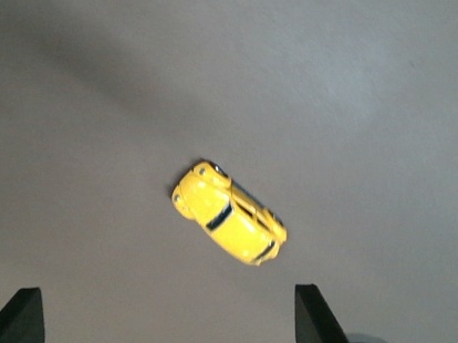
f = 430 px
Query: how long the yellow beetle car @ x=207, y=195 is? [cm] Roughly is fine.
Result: about 10 centimetres
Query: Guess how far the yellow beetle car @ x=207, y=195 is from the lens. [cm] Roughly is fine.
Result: about 34 centimetres
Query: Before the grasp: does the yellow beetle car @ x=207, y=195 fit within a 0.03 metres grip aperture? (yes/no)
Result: no
